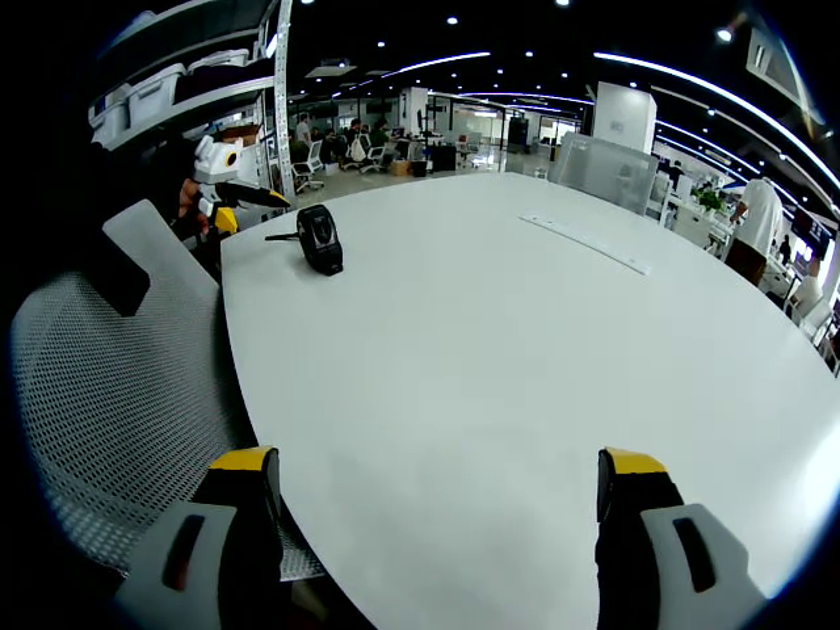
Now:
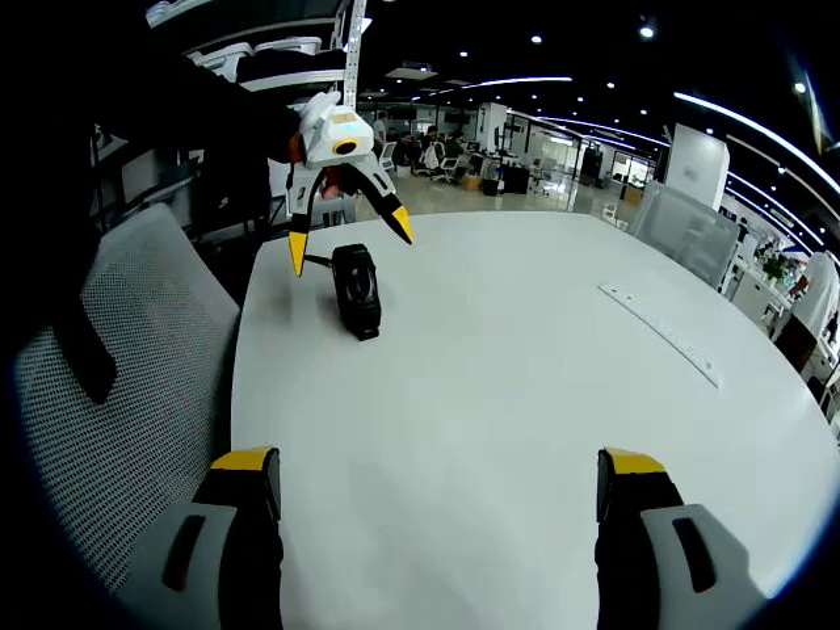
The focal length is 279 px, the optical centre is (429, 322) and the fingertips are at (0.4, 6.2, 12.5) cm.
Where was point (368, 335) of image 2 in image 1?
[335, 270]
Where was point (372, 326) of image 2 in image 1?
[337, 262]
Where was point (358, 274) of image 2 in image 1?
[322, 222]
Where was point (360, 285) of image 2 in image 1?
[324, 230]
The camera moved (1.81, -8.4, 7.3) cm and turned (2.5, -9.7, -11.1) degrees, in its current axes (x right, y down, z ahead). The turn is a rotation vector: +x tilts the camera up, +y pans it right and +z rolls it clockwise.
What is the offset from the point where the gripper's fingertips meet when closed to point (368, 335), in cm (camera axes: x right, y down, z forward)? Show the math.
Same point in image 1: (335, 270)
Lens distortion: small
With the camera's turn undone = (335, 270) rotated by (-2.5, 9.7, 11.1) degrees = (395, 272)
Shift in y = 272 - 335 = -63 px
Pixels from centre = 272 - 322 = -50 px
Depth = (focal length * move down - pixels from centre * move ahead) / shift = (279 * (-8.4) - (-50) * 7.3) / (-63) = (-2343.6 - (-365)) / (-63) = -1978.6 / (-63) = 31.4 cm
Right of the camera = (x - centre x) * depth / focal length = (368 - 429) * 31.4 / 279 = -6.9 cm
Down from the camera = (y - centre y) * depth / focal length = (335 - 322) * 31.4 / 279 = 1.5 cm
From the fingertips = (right, down, depth) - fingertips = (-6.9, 1.5, 31.4) - (0.4, 6.2, 12.5) = (-7.3, -4.7, 18.9) cm
Between the fingers? no
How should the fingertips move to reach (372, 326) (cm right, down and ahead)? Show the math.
Same point in image 1: (337, 262)
Lens distortion: small
With the camera's turn undone = (337, 262) rotated by (-2.5, 9.7, 11.1) degrees = (399, 265)
Shift in y = 265 - 326 = -61 px
Pixels from centre = 265 - 322 = -57 px
Depth = (focal length * move down - pixels from centre * move ahead) / shift = (279 * (-8.4) - (-57) * 7.3) / (-61) = (-2343.6 - (-416.1)) / (-61) = -1927.5 / (-61) = 31.6 cm
Right of the camera: about -6.6 cm
Down from the camera: about 0.4 cm
From the fingertips = (right, down, depth) - fingertips = (-6.6, 0.4, 31.6) - (0.4, 6.2, 12.5) = (-7.0, -5.8, 19.1) cm
Between the fingers? no
